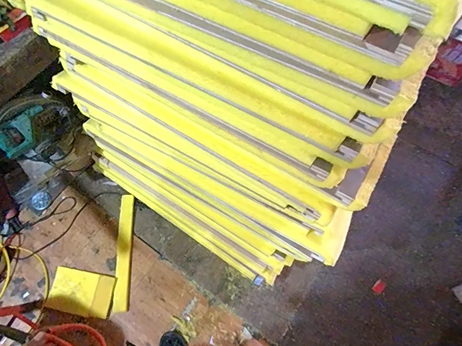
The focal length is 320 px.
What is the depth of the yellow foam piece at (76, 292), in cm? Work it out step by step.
Edges: (50, 287), (112, 299)
Actual size ≈ 26.3 cm
Apparent size = √((112 − 50)² + (299 − 287)²) = 63 px
Distance from the camera = focal length × actual size / apparent size = 320 × 26.3 / 63 = 133.6 cm
